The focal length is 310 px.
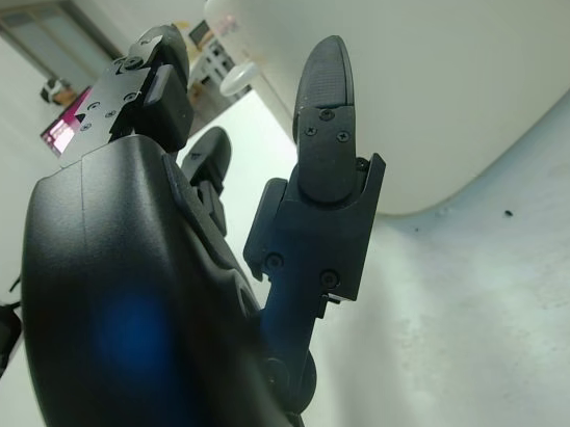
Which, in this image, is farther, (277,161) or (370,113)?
(277,161)

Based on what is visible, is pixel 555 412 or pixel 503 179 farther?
pixel 503 179

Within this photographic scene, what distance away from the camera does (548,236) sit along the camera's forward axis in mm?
150

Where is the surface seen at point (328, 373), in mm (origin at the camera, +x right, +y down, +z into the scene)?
(23, 87, 168)

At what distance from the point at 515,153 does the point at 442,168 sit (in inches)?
1.87

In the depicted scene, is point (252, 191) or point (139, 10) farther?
point (139, 10)

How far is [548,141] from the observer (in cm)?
18.0

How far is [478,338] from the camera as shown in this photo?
138 mm

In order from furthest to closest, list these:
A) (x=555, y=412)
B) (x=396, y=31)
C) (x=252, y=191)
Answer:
(x=252, y=191) > (x=396, y=31) > (x=555, y=412)

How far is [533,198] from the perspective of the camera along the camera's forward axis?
165 mm

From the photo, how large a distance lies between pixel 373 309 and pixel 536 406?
0.249 ft

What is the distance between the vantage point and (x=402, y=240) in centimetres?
19.4

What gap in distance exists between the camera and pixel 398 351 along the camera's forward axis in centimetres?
15.4

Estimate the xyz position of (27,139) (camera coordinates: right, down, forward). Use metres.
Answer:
(-1.993, -0.574, 2.240)

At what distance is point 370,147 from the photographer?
0.547 feet

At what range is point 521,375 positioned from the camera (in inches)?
4.81

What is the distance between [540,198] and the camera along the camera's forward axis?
0.535ft

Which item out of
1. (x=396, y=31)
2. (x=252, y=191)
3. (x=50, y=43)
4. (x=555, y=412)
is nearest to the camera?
(x=555, y=412)

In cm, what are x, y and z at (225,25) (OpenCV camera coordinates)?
(-3.0, -9.5, 15.6)

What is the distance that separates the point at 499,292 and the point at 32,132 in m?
3.081

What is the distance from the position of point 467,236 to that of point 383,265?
4.6cm

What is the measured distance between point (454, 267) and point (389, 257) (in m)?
0.036

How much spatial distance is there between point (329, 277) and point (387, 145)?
0.111 metres
